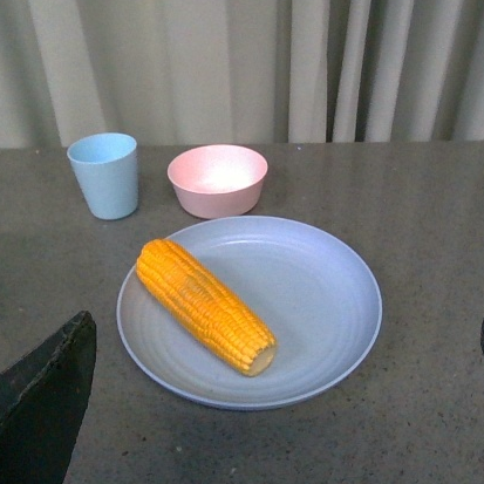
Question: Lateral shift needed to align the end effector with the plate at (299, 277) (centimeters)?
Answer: right by 4.0

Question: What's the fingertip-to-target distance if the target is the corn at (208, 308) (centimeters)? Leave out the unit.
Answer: 27.6

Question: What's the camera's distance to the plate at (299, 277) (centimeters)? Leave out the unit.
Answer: 45.7

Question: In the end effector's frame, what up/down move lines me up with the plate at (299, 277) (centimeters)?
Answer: down by 20.9

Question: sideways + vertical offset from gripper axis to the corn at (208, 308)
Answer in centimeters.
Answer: left by 4.1; down by 17.7

